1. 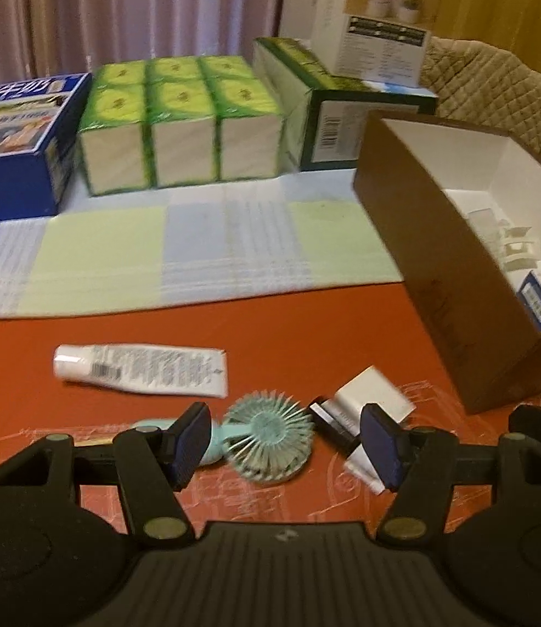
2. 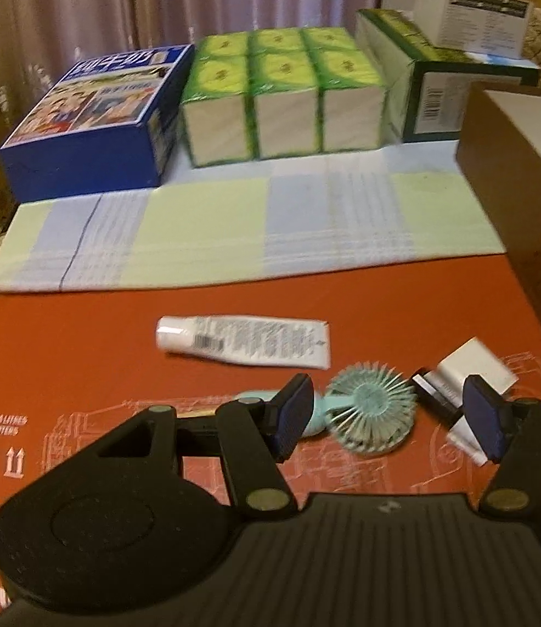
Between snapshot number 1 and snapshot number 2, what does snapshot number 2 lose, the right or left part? right
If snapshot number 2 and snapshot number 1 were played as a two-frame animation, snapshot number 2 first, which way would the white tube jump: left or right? left
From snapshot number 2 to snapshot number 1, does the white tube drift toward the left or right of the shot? left
